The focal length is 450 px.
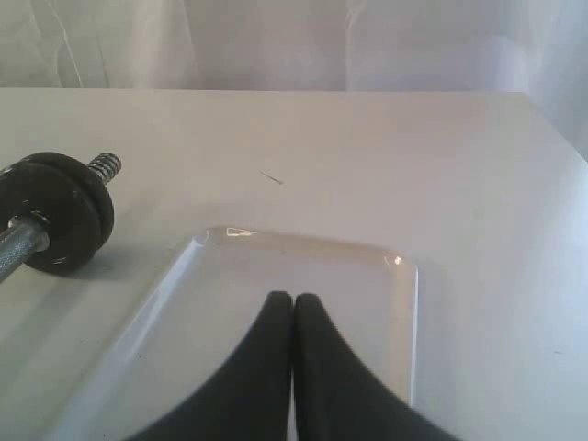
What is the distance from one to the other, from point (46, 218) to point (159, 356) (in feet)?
0.458

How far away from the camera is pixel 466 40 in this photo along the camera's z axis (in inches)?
27.71

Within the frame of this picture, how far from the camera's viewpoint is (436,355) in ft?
1.002

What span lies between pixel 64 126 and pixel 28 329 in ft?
1.265

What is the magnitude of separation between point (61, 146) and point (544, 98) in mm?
719

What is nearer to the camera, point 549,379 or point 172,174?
point 549,379

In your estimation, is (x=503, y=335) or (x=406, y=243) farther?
(x=406, y=243)

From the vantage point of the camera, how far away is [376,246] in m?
0.403

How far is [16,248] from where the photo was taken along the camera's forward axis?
324 mm

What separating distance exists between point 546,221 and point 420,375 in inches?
8.76

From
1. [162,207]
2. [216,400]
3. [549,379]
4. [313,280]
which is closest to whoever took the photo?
[216,400]

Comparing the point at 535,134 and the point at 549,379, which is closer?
the point at 549,379

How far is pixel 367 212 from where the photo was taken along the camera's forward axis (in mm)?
446

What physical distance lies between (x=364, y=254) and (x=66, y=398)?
24.3 centimetres

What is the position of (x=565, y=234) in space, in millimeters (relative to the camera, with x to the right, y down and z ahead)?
(243, 30, 408)

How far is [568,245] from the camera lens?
1.295 feet

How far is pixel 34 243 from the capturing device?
337 millimetres

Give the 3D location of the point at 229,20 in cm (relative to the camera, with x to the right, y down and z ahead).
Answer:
(-10.0, -28.2, 71.1)

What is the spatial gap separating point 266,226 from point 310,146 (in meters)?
0.176

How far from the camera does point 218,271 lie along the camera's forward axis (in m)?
0.380

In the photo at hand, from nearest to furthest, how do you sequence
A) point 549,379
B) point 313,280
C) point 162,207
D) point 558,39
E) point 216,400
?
point 216,400 → point 549,379 → point 313,280 → point 162,207 → point 558,39

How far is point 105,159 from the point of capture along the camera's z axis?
42.8cm

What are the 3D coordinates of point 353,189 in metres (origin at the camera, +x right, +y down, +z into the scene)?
(0.064, -0.012, 0.484)
